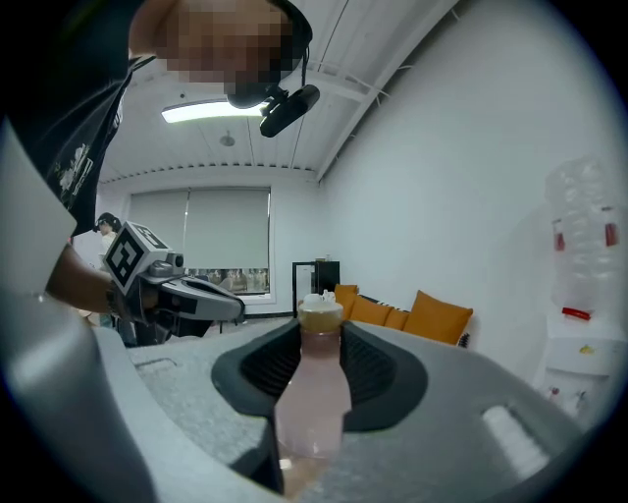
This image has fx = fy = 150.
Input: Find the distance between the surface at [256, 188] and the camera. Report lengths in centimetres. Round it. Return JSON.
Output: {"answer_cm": 313}
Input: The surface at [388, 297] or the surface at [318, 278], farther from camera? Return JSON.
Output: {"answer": "surface at [318, 278]"}
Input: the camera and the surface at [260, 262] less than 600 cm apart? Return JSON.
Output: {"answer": true}
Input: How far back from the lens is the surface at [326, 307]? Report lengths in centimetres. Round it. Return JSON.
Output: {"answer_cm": 10}
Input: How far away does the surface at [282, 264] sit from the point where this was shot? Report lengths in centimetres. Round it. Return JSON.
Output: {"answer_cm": 302}
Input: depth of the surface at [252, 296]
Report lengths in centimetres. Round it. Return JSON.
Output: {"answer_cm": 291}
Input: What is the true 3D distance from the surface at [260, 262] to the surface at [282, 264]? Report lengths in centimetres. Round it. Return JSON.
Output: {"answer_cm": 50}
